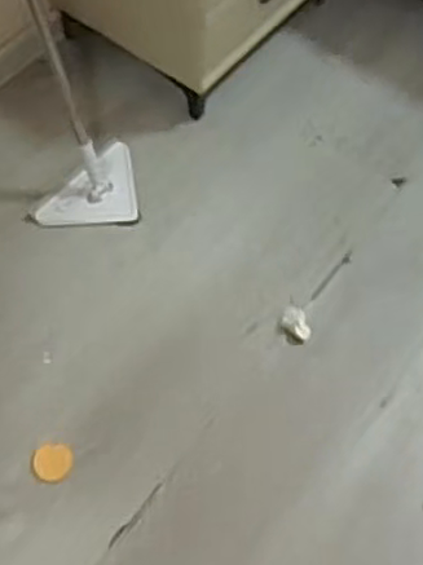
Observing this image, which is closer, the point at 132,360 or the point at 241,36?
the point at 132,360

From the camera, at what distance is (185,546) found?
1.215 m

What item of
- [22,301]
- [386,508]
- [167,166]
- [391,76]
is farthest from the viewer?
[391,76]

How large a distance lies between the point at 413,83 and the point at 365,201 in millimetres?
353

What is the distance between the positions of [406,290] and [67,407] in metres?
0.611

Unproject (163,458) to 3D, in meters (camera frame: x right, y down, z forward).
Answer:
(-0.071, 0.260, 1.263)

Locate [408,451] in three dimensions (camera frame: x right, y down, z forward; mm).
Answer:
(304, 260, 1314)

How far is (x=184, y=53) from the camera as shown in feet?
4.858

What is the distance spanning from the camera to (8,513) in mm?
1243

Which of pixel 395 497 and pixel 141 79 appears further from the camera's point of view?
pixel 141 79

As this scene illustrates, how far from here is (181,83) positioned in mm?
1514

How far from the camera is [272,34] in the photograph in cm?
170.8

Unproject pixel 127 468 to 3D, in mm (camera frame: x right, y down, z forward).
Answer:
(-125, 276, 1265)

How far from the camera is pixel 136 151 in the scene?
157.9cm

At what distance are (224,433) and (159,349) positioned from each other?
0.171m

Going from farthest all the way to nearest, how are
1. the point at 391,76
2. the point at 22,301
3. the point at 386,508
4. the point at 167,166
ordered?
1. the point at 391,76
2. the point at 167,166
3. the point at 22,301
4. the point at 386,508

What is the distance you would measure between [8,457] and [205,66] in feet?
2.480

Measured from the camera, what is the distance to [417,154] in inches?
61.75

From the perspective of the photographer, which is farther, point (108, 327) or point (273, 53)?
point (273, 53)

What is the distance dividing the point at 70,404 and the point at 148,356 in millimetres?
142

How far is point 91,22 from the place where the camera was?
155.6 centimetres

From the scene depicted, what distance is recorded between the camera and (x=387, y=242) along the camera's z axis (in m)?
1.502

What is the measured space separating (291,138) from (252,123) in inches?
3.20
